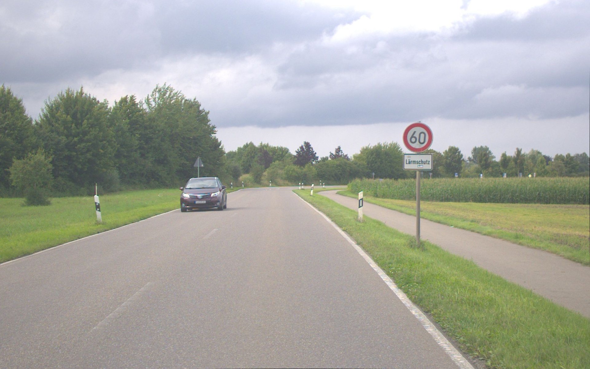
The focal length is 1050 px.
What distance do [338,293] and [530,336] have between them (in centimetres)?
387

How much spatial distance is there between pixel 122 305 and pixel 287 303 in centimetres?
187

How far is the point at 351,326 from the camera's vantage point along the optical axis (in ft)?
34.0

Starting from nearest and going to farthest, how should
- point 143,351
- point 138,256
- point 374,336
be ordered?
1. point 143,351
2. point 374,336
3. point 138,256

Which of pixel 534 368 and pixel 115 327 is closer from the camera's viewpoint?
pixel 534 368

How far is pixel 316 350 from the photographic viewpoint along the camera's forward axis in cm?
896

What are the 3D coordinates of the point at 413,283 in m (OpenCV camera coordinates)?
(1.54, 1.31, 13.47)

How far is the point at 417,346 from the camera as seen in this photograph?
30.0ft

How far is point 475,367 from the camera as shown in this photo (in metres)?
8.33

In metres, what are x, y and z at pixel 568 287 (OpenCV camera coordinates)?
(4.90, 1.87, 18.71)

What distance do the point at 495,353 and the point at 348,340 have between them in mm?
1519

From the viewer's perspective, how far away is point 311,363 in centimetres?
836

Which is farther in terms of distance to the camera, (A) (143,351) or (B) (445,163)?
(B) (445,163)

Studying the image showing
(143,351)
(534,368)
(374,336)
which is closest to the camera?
(534,368)

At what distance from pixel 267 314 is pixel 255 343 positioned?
1.80 meters

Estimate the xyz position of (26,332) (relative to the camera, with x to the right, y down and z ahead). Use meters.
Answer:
(-2.51, 1.42, 9.94)

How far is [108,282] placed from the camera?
1439cm

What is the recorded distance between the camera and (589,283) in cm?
1942

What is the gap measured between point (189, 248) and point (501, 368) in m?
12.9

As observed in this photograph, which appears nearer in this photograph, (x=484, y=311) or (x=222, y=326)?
(x=222, y=326)

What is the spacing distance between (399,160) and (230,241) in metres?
4.06

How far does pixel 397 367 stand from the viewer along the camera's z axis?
8.27m

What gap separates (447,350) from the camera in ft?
29.7
